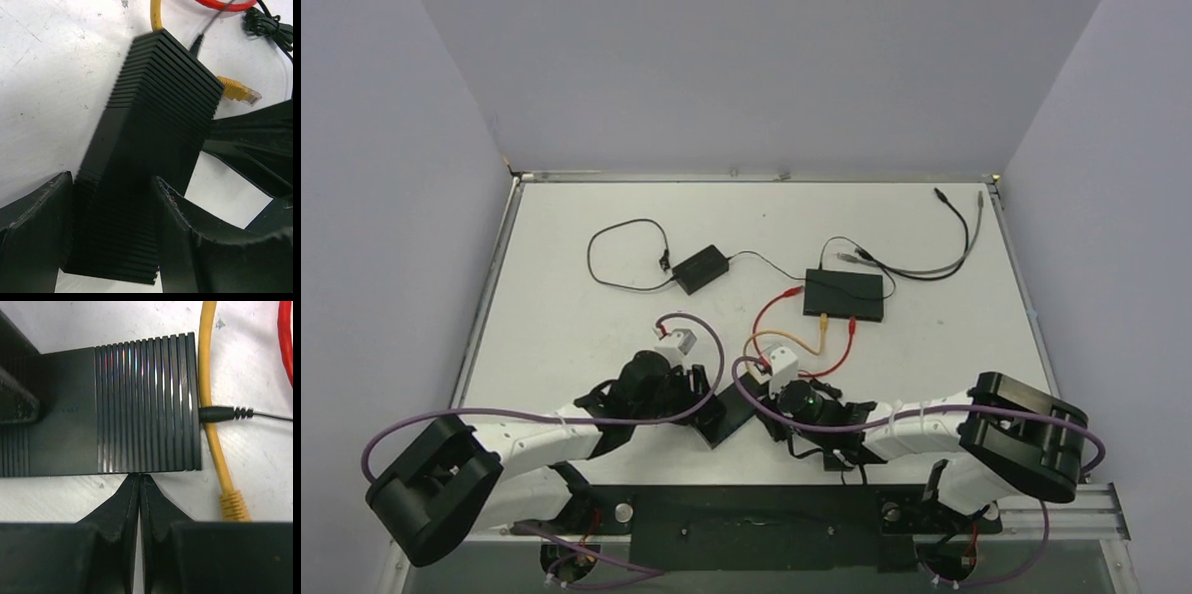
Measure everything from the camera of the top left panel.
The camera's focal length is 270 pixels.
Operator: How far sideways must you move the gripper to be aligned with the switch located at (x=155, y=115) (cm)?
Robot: Right: 2.6 centimetres
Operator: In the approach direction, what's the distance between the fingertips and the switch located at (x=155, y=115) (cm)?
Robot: 2.9 centimetres
